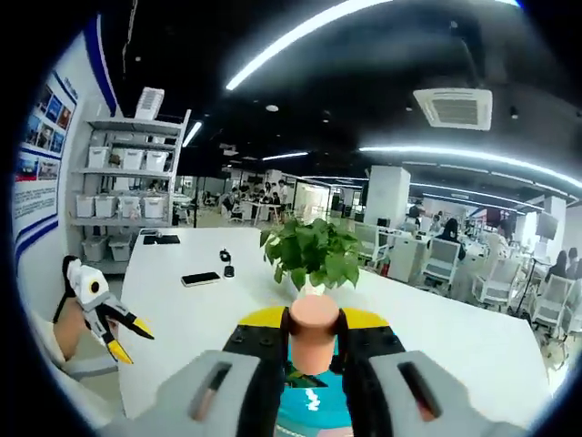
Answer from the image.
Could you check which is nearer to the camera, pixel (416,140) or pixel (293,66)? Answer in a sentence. In the depth comparison of pixel (416,140) and pixel (293,66), the closer one is pixel (293,66).
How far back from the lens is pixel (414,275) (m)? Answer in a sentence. The z-distance from the camera to pixel (414,275) is 2.74 meters.
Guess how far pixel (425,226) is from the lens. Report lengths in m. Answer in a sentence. From where the picture was taken, pixel (425,226) is about 4.61 meters away.
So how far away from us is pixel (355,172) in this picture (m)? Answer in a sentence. From the viewpoint of this photo, pixel (355,172) is 5.79 meters away.
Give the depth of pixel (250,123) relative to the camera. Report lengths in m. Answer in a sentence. The scene depth at pixel (250,123) is 3.69 meters.
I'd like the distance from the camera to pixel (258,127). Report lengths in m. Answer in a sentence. Along the camera's viewing axis, pixel (258,127) is 3.84 meters out.
